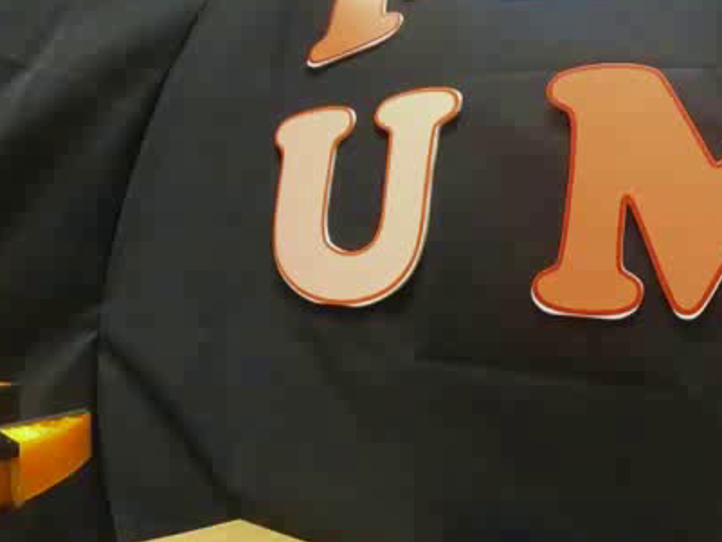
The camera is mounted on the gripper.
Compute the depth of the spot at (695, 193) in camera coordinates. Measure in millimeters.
482 mm
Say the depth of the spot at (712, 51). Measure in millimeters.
506 mm
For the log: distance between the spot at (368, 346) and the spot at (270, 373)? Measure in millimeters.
182 mm
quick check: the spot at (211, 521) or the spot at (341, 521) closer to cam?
the spot at (341, 521)
